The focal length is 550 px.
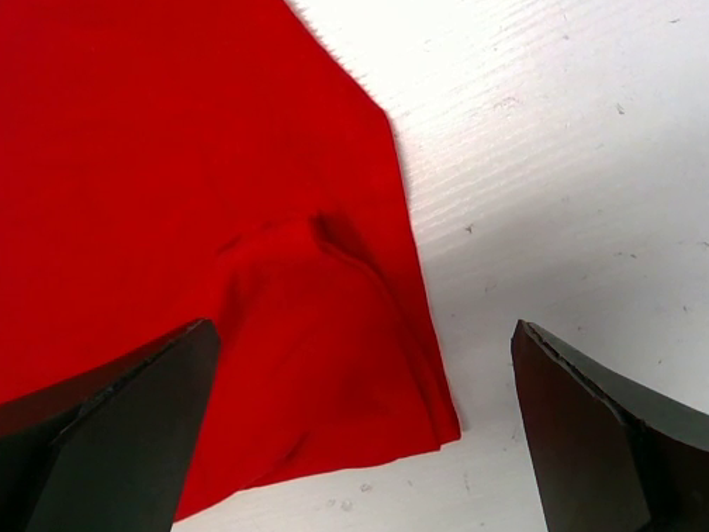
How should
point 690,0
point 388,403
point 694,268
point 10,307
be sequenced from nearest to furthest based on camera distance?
point 690,0 → point 694,268 → point 388,403 → point 10,307

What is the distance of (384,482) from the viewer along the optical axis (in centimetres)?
27.1

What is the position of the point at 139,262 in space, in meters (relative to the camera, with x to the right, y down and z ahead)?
(-0.100, -0.002, 0.263)

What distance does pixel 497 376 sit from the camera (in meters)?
0.247

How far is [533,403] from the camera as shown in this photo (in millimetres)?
129

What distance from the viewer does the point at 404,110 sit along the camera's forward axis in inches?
8.90

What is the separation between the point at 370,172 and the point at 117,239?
4.86 inches

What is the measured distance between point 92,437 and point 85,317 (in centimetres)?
20.6

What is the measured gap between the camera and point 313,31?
0.225 meters

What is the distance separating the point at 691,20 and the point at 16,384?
350 mm

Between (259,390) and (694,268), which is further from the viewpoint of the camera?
(259,390)

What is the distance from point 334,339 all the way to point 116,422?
0.523ft

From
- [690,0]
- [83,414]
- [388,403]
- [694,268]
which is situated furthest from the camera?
[388,403]

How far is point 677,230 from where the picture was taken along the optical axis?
0.714 ft

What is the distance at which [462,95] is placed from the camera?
8.68 inches

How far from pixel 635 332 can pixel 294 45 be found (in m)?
0.188

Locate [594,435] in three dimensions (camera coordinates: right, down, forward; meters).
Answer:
(0.041, 0.029, 0.091)

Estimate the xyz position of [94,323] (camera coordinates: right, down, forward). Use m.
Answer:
(-0.126, 0.028, 0.275)

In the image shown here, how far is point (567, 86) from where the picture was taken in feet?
0.697

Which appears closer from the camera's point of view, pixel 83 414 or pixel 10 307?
pixel 83 414

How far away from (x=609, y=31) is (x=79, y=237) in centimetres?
24.6

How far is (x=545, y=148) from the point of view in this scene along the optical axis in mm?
220

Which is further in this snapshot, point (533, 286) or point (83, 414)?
point (533, 286)
